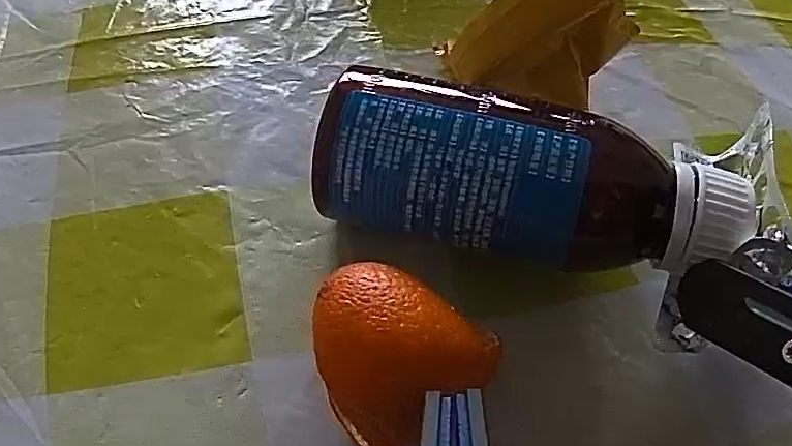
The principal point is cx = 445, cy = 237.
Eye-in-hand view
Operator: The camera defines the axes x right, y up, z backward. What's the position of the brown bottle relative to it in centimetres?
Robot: (0.6, 1.9, -14.8)
